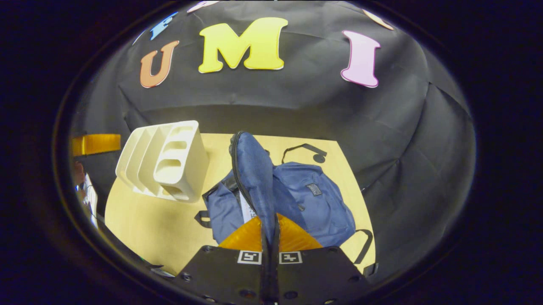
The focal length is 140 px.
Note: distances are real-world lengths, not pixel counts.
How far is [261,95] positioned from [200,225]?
0.572 m

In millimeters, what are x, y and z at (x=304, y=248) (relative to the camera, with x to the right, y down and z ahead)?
(25, 65, 78)

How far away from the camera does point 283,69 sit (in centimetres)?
39.4

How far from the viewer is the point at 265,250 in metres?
0.077

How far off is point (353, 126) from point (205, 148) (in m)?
0.709

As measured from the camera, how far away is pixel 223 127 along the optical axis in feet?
2.092

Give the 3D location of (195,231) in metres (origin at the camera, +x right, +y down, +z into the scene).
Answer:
(-0.224, 0.231, 0.344)

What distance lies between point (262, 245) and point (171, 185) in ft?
1.091

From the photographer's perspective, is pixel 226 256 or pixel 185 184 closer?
pixel 226 256

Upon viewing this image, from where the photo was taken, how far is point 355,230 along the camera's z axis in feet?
0.986

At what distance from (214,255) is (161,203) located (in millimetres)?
507

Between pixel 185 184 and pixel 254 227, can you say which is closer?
pixel 254 227

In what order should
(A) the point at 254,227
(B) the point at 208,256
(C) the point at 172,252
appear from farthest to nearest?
(C) the point at 172,252
(A) the point at 254,227
(B) the point at 208,256

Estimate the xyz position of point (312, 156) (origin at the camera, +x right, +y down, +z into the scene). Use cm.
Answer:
(19.1, -4.7, 58.8)

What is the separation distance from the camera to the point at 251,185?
0.132 m

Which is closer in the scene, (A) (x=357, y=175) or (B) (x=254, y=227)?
(B) (x=254, y=227)

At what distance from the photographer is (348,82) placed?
375mm

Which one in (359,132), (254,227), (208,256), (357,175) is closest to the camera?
(208,256)

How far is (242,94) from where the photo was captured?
0.486 m

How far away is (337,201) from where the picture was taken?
1.228 feet

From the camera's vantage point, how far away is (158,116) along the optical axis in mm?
549

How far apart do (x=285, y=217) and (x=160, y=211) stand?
0.496 m

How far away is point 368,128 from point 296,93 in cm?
40.1
